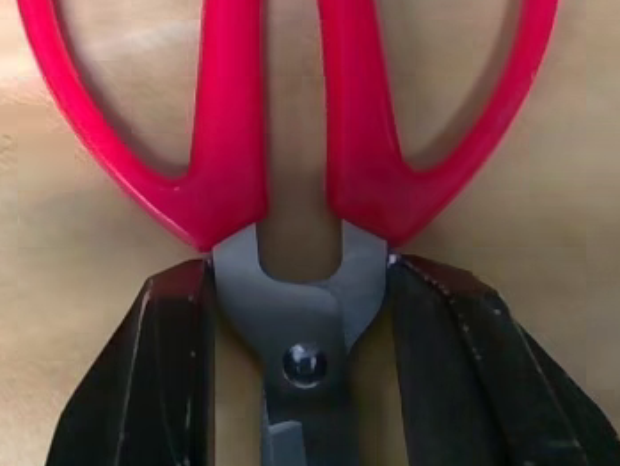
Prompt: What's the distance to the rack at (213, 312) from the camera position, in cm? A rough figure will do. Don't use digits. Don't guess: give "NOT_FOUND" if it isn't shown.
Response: NOT_FOUND

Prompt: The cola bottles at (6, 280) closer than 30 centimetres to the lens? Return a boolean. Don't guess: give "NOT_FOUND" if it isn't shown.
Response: NOT_FOUND

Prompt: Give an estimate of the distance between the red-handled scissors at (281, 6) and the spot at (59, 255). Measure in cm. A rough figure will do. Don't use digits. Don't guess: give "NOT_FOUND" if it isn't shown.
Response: five centimetres

